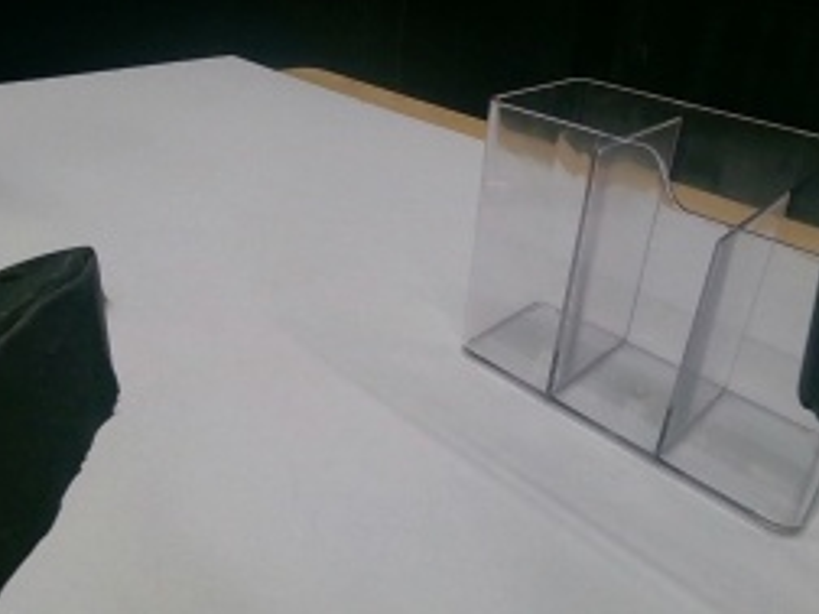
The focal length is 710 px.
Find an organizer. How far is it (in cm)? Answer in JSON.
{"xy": [664, 212], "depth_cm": 20.2}
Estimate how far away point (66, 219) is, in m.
0.362
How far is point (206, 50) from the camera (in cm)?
131.2
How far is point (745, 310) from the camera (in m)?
0.192
